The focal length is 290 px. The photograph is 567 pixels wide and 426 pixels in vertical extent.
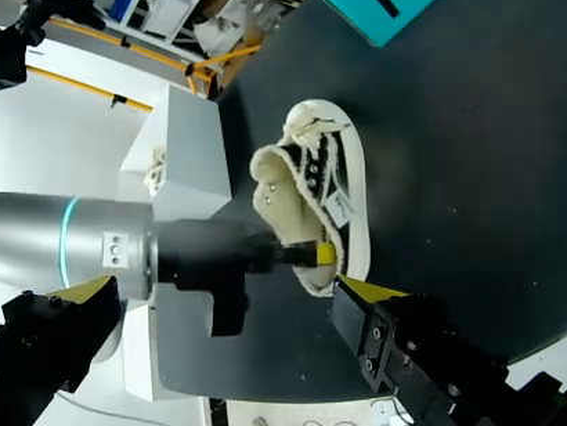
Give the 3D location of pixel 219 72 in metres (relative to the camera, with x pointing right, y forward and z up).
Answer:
(-0.537, 2.313, 1.233)

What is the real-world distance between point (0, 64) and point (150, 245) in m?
1.513

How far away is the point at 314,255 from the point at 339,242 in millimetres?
29

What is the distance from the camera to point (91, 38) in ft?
5.387

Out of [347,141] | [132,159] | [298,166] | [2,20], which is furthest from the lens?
[2,20]

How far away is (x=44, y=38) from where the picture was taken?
1.338m

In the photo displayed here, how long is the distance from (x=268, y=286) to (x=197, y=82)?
7.485ft

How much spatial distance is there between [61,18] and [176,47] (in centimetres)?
104.0

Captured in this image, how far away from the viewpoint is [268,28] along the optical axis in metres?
1.676

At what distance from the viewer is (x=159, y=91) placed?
206.1 cm

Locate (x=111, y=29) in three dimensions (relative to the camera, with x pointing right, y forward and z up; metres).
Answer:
(-1.347, 1.715, 1.483)

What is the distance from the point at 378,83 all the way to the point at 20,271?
462mm

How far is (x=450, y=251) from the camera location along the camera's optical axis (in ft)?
0.852

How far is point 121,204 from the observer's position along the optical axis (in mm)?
236

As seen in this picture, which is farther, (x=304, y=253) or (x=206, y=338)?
(x=206, y=338)

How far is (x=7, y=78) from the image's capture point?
0.813 m

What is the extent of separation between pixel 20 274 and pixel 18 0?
279.3 cm

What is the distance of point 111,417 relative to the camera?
1123mm

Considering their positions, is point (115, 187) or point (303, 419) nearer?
point (303, 419)

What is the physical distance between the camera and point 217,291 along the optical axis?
0.255 meters

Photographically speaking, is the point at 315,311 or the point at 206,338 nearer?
the point at 315,311

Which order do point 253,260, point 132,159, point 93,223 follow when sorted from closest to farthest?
point 93,223, point 253,260, point 132,159

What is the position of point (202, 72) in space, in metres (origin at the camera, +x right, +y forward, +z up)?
(-0.646, 2.160, 1.166)
